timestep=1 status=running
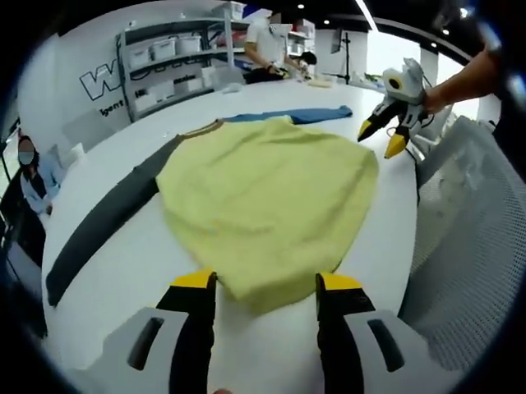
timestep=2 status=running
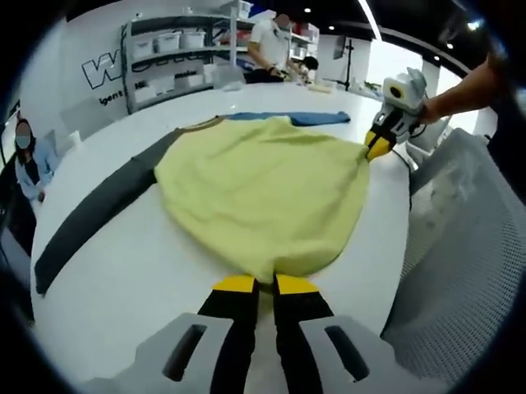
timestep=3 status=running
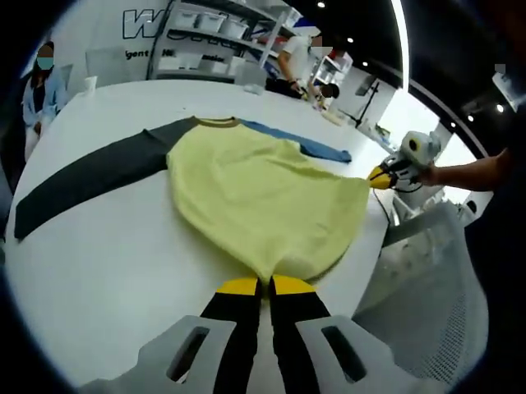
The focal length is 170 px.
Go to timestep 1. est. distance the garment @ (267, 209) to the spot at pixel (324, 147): 17.9 centimetres
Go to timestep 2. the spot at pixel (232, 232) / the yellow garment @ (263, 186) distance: 7.9 centimetres
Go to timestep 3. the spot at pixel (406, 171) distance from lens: 26.8 centimetres
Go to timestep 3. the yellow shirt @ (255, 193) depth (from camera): 25.3 centimetres
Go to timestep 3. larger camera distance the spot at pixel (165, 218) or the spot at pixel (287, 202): The spot at pixel (287, 202)
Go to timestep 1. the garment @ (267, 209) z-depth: 18.5 centimetres
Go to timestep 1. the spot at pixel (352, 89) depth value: 119.0 centimetres
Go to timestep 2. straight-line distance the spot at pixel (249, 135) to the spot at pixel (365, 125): 43.5 centimetres
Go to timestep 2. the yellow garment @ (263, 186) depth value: 21.5 centimetres
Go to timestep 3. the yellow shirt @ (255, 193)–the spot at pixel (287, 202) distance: 5.1 centimetres
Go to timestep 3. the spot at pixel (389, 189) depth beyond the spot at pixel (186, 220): 38.5 centimetres
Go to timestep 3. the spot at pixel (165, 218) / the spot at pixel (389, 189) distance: 71.9 centimetres
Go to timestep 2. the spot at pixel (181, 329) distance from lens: 4.8 centimetres
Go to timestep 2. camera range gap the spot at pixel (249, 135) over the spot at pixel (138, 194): 13.4 centimetres
